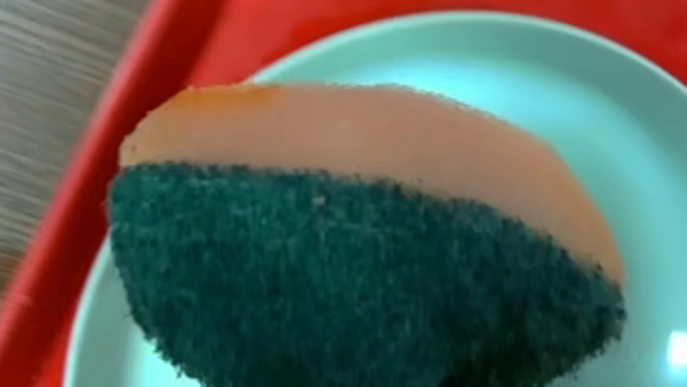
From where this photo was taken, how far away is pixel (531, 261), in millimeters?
Approx. 71 millimeters
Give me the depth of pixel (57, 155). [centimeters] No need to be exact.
Approx. 17 centimeters
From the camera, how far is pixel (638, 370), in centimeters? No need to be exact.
Approx. 20 centimeters
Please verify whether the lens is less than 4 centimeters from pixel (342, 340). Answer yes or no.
No
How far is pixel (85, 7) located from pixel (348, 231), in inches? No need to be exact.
Approx. 5 inches
